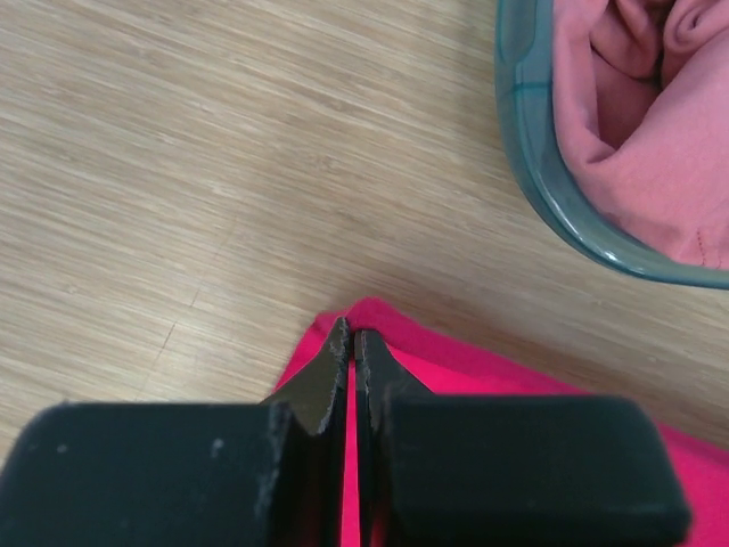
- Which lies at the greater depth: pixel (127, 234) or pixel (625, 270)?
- pixel (127, 234)
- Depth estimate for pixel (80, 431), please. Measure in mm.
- 32 mm
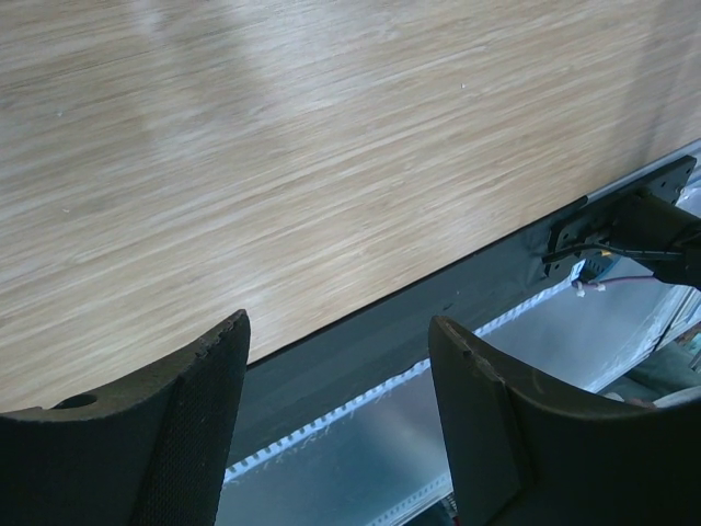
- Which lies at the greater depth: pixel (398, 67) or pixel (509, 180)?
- pixel (509, 180)
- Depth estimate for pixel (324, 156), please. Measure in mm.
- 238 mm
